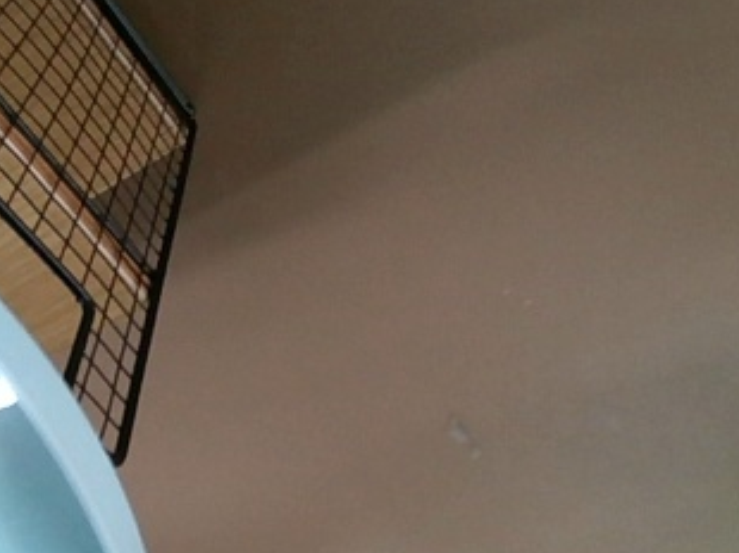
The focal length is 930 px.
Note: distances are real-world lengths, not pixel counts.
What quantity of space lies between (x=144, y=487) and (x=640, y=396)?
1.121 ft

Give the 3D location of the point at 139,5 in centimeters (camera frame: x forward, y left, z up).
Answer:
(44.4, 11.2, 13.1)

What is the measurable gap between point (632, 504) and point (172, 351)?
0.34 metres

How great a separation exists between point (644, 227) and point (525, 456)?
0.613ft

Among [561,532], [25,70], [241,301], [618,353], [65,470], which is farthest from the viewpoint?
[561,532]

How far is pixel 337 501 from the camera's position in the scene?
66.3 cm

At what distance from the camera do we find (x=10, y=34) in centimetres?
34.5

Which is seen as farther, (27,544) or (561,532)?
(561,532)

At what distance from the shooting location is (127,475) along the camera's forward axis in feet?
2.09

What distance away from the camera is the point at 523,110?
1.613ft

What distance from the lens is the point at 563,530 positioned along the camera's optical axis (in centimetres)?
69.0

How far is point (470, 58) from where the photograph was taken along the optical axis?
47.3 cm

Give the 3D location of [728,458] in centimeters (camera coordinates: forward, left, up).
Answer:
(65.3, -23.6, -12.3)

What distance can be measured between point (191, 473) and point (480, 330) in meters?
0.23

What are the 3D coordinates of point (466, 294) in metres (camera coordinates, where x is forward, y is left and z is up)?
(0.559, -0.055, -0.011)

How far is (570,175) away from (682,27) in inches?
3.47

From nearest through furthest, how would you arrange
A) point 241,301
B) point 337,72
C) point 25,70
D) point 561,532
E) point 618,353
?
point 25,70
point 337,72
point 241,301
point 618,353
point 561,532

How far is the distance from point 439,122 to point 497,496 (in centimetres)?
29.7

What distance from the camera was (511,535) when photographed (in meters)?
0.69

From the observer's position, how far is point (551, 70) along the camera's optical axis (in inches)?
18.92

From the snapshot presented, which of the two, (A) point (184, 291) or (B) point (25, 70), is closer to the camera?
(B) point (25, 70)

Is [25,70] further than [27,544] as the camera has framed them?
Yes

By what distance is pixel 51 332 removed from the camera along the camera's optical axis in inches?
13.93
